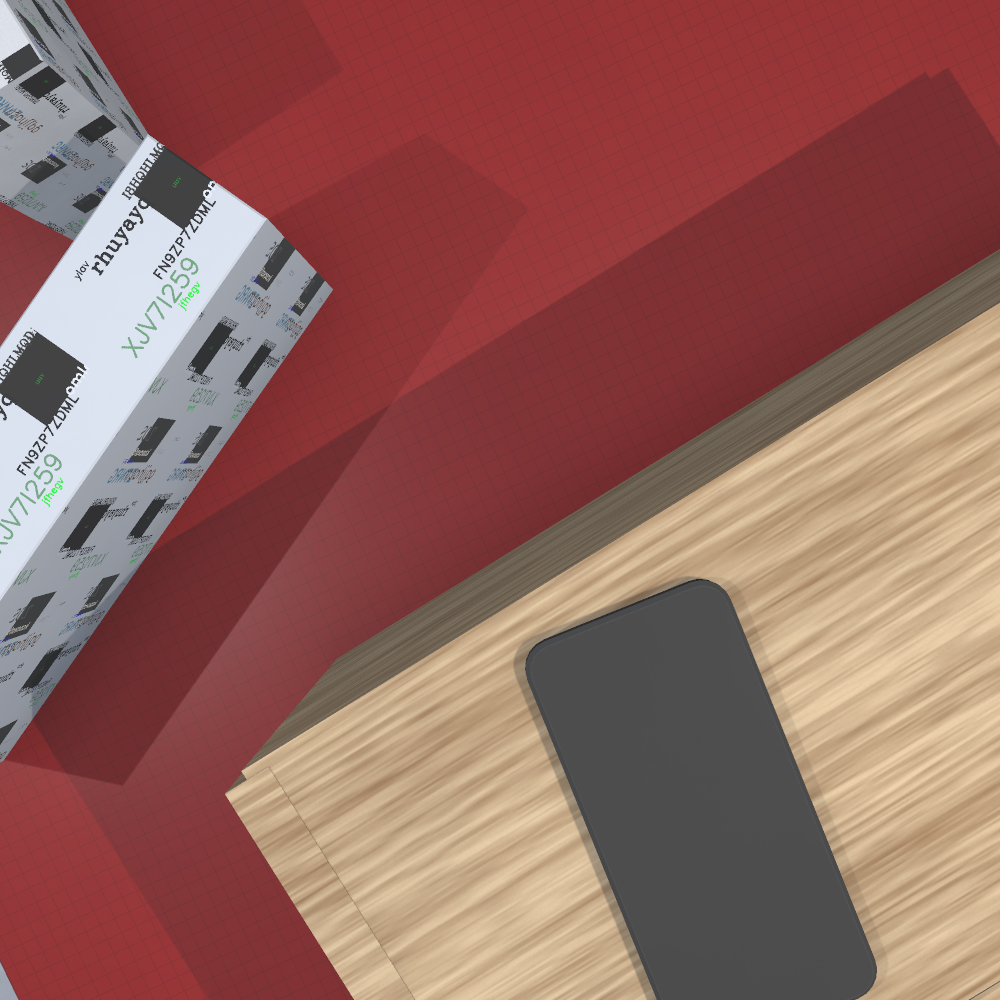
Query: Depth check: is the spot at pixel column 890, row 864 in front of the spot at pixel column 107, row 595 from the camera's point of view?
Result: yes
Query: Which is the more distant of the spot at pixel column 449, row 528 and the spot at pixel column 573, row 968?
Result: the spot at pixel column 449, row 528
Query: How far away from the viewer does the phone near column 698, row 804 sit in cm?
Result: 40.5 centimeters
Query: Which has the larger depth value, the spot at pixel column 631, row 969 or the spot at pixel column 156, row 525?
Result: the spot at pixel column 156, row 525
Query: Give me the range from the camera to the spot at pixel column 21, row 304. Use cm.
Result: 65.3 centimeters
